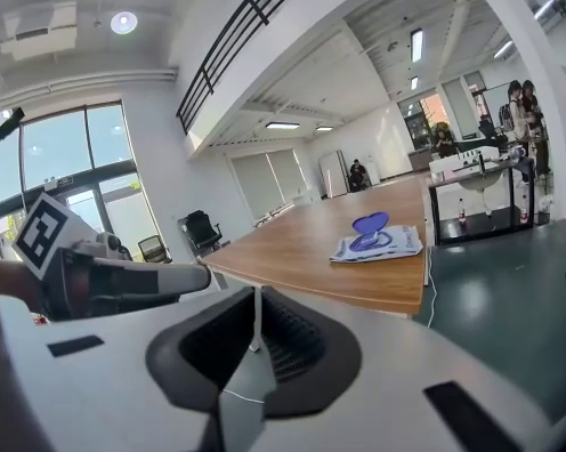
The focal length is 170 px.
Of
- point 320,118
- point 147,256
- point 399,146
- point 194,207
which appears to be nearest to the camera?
point 147,256

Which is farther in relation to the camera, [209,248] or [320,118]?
[320,118]

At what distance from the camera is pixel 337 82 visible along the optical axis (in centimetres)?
287.3

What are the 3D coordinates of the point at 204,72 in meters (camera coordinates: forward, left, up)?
(2.256, 1.388, 2.874)

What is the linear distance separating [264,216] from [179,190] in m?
2.69

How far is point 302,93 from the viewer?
2964 millimetres

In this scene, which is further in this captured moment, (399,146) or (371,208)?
(399,146)

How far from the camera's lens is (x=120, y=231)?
9.275ft

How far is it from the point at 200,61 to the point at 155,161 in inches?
96.24

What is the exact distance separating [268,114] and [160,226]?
337.6 cm

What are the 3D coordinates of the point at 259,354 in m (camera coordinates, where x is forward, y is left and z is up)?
(1.091, 0.136, -0.913)

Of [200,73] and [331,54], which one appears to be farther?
[200,73]

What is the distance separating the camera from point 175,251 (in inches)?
133.66

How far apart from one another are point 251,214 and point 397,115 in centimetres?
588.8

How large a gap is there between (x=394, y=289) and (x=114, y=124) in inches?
212.62

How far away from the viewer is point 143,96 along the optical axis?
8.819 ft

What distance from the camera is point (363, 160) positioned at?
6.15 metres

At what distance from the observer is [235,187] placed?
463.9 cm

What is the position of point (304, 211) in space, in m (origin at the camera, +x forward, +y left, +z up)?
(1.274, -0.157, 0.104)

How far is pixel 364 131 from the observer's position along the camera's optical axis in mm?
5594

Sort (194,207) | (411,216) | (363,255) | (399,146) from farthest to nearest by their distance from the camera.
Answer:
(399,146), (194,207), (411,216), (363,255)

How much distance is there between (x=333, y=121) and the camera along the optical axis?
5128 mm

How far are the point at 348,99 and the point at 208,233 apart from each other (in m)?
5.02
